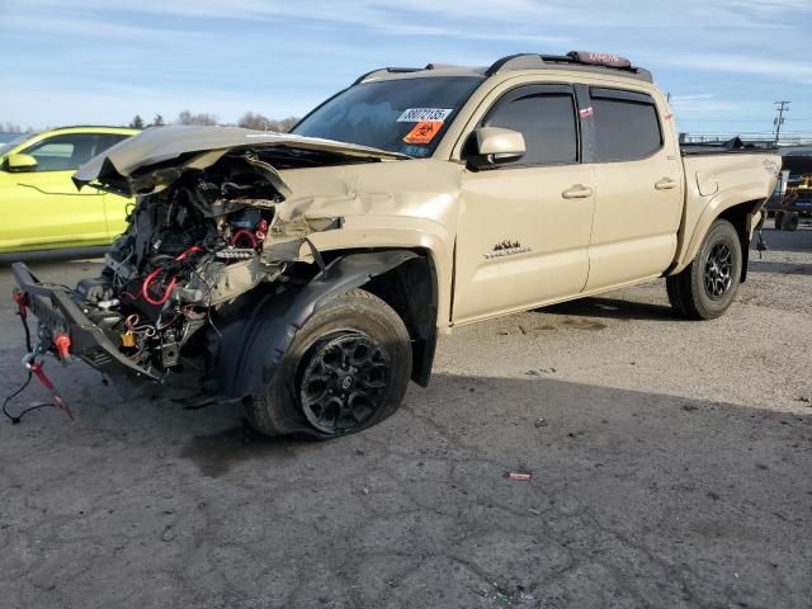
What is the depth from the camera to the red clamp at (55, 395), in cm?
339.5
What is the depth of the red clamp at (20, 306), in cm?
345.4
